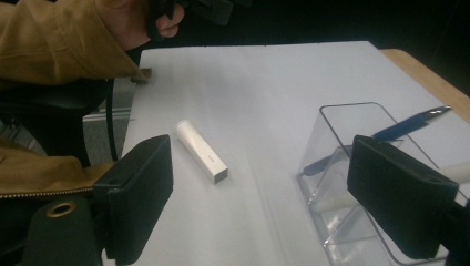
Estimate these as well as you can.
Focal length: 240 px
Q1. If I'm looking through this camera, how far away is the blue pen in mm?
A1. The depth is 192 mm.

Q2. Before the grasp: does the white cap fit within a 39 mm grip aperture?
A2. yes

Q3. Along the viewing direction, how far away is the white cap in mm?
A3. Depth: 277 mm.

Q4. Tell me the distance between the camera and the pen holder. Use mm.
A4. Somewhere near 182 mm.

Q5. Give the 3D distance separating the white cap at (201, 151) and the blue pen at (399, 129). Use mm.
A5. Estimated: 192 mm.

